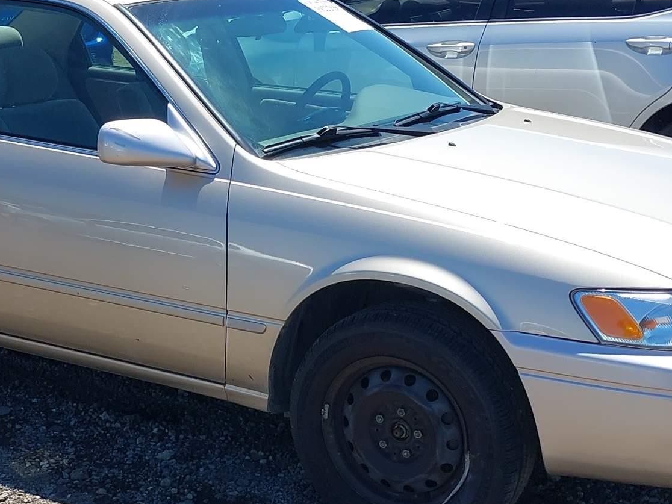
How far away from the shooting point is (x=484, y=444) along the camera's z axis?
11.1ft

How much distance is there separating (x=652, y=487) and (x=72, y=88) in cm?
232

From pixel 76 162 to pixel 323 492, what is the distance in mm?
1345

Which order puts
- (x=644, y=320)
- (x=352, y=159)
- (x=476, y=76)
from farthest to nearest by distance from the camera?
1. (x=476, y=76)
2. (x=352, y=159)
3. (x=644, y=320)

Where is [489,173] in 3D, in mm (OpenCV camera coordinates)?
(468, -242, 3813)

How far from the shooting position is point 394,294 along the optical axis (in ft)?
12.0

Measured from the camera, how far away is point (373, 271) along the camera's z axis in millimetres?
3491

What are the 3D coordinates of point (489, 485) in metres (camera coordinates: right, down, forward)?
(0.42, 0.64, 3.41)

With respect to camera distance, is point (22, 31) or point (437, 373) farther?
point (22, 31)

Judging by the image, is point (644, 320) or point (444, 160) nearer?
point (644, 320)

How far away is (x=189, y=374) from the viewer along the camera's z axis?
12.9 ft

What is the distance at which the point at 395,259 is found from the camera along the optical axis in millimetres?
3470

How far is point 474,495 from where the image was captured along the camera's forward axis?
344 centimetres

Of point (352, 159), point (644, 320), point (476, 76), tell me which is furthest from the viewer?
point (476, 76)

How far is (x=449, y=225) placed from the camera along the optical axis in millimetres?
3463

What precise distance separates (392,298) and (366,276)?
0.18 meters

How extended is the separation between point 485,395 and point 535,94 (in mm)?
3700

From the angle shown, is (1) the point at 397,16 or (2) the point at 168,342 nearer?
(2) the point at 168,342

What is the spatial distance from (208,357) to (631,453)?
1.32 m

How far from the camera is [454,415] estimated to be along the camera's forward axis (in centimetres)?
345

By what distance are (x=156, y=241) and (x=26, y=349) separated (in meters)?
0.83

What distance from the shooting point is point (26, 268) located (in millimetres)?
4129

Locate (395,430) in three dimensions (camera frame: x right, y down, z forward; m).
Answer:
(0.17, 0.51, 3.55)
